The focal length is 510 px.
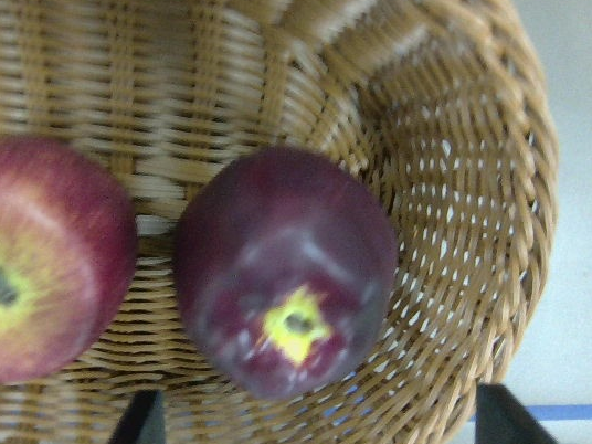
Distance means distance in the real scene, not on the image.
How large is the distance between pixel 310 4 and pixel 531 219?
4.22 inches

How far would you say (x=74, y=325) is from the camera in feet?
0.49

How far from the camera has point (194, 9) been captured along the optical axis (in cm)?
19.1

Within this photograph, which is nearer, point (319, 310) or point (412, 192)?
point (319, 310)

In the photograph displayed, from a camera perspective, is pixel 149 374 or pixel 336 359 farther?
pixel 149 374

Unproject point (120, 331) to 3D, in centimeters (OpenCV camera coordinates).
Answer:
(-7.7, 4.9, 22.6)

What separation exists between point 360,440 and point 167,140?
0.14 meters

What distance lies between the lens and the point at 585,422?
0.29 m

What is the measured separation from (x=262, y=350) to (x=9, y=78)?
138mm

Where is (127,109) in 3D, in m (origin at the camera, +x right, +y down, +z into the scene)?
(-0.065, -0.043, 0.196)

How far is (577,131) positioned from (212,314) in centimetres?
19.3

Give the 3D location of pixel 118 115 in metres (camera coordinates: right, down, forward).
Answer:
(-0.069, -0.041, 0.196)

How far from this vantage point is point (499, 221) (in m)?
0.19

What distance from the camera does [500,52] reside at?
155 mm

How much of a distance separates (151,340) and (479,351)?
0.449 feet

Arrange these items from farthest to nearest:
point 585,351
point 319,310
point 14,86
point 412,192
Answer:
point 585,351 → point 412,192 → point 14,86 → point 319,310

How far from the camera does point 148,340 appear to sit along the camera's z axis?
0.23 metres

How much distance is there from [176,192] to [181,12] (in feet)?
0.23

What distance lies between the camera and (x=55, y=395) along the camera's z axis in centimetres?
21.9

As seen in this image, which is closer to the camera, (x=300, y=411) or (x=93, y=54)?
(x=93, y=54)

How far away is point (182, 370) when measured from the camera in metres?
0.23

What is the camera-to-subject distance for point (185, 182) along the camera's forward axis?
0.21 m

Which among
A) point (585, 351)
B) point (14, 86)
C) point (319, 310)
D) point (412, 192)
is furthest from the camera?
point (585, 351)
